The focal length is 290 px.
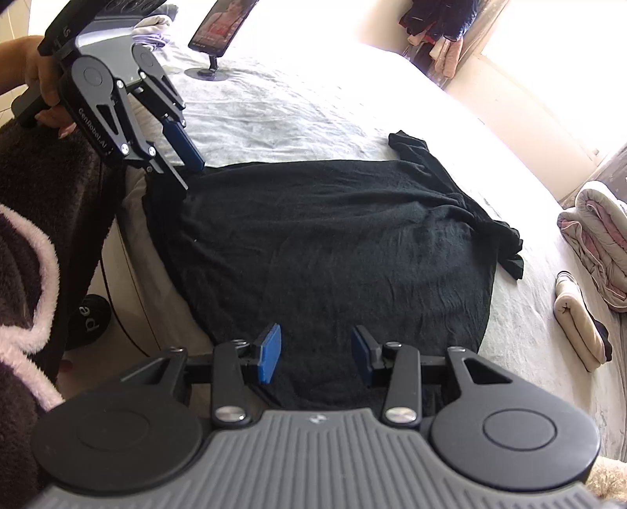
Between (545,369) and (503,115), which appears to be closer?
(545,369)

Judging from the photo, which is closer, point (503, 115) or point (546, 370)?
point (546, 370)

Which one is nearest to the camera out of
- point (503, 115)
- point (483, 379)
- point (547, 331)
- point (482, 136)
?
point (483, 379)

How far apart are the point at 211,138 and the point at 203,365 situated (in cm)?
29.5

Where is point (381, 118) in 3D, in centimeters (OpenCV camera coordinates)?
(14.6, -31.1, 57.5)

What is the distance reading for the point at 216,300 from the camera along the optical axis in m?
0.196

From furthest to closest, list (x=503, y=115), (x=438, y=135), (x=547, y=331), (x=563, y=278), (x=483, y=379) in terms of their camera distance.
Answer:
1. (x=503, y=115)
2. (x=438, y=135)
3. (x=563, y=278)
4. (x=547, y=331)
5. (x=483, y=379)

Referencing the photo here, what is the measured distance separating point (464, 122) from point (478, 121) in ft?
1.314

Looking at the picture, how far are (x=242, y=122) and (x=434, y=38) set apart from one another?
8.279 ft

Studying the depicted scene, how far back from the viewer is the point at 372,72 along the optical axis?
88.6 centimetres

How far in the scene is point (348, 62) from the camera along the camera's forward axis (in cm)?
85.2

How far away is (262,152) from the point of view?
1.068 ft

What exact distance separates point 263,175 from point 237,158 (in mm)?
40

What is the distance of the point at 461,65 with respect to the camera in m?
2.006

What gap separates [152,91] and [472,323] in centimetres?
38.8

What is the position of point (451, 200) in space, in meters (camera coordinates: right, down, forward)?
(0.215, -0.094, 0.419)

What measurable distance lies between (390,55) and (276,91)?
1.415 meters

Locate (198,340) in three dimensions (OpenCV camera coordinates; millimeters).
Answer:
(-80, 56, 184)

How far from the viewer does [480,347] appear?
0.271 meters

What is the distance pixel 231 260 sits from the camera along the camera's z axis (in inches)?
8.69

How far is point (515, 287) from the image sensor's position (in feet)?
1.278

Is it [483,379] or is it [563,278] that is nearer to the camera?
[483,379]

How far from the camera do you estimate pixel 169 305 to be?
192mm
